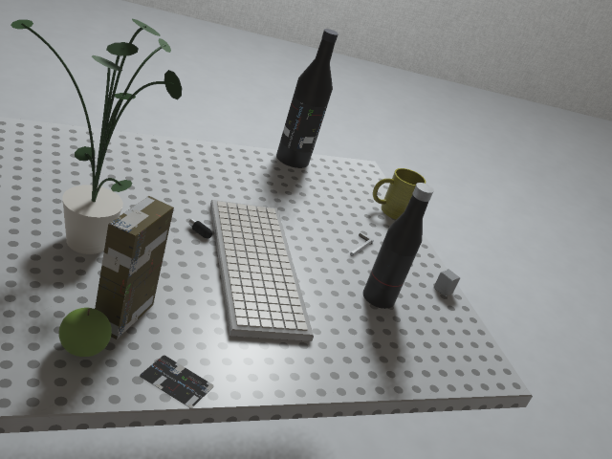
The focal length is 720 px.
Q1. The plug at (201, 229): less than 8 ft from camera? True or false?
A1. True

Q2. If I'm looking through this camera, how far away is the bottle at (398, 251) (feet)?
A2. 3.9 ft

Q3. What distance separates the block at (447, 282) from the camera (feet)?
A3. 4.3 ft

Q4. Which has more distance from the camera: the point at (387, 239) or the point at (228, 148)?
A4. The point at (228, 148)

